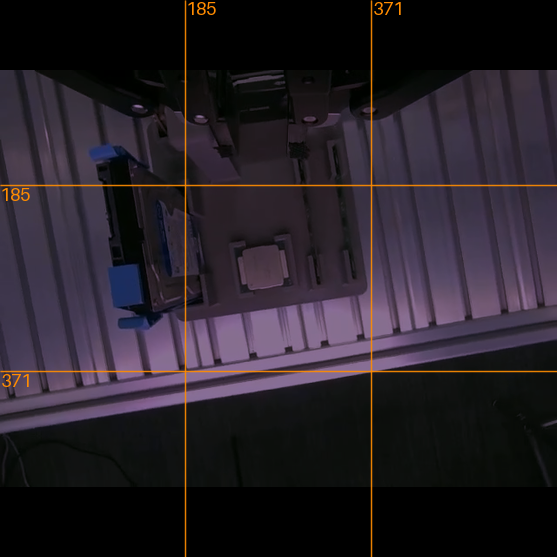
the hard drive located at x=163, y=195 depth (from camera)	0.268m
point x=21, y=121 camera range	0.375m
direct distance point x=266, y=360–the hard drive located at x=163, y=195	0.206m
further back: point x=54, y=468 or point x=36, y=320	point x=54, y=468
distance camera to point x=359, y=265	0.363m
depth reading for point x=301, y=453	1.231m
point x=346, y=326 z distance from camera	0.373m
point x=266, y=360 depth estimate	0.377m
